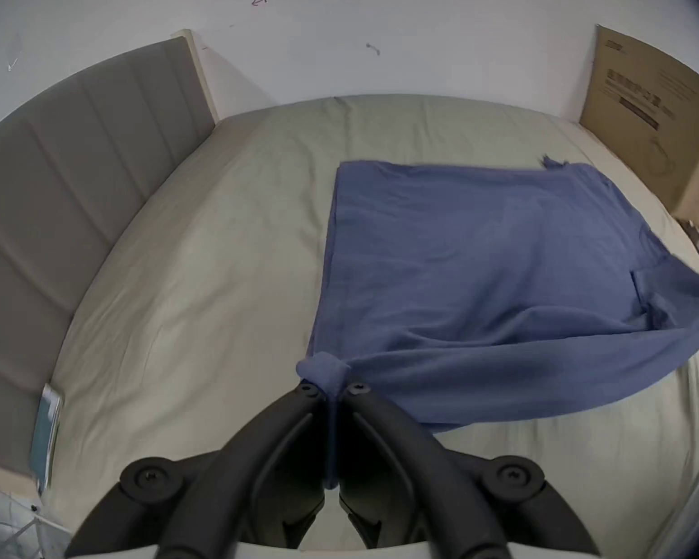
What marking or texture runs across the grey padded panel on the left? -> Straight seam lines
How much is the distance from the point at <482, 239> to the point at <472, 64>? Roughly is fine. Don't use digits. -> eight hundred one millimetres
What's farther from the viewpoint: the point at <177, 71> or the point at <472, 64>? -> the point at <472, 64>
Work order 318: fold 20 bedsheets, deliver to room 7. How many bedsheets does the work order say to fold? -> The work order says to fold 20 bedsheets.
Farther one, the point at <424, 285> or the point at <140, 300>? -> the point at <140, 300>
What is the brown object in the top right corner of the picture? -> It is a cardboard box.
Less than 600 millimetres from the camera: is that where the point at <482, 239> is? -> yes
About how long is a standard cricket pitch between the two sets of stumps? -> About 20 metres (22 yards)
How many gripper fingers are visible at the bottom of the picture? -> Two
